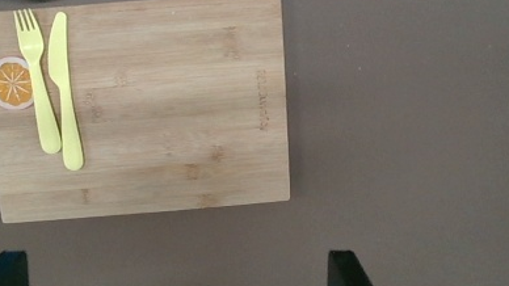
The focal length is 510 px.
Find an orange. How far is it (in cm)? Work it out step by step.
Location: (7, 80)
Endpoints: (9, 57), (9, 108)
Apparent span = 108 - 57 = 51 px
True span ~ 5.5 cm
Distance from the camera = focal length * true span / apparent span = 510 * 5.5 / 51 = 55.0 cm
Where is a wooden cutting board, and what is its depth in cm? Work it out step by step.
Location: (179, 78)
Endpoints: (129, 3), (144, 211)
Apparent span = sqrt((144 - 129)**2 + (211 - 3)**2) = 209 px
True span ~ 23.3 cm
Distance from the camera = focal length * true span / apparent span = 510 * 23.3 / 209 = 56.9 cm
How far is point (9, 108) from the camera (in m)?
0.55
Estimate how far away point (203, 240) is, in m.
0.60
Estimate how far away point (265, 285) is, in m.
0.61
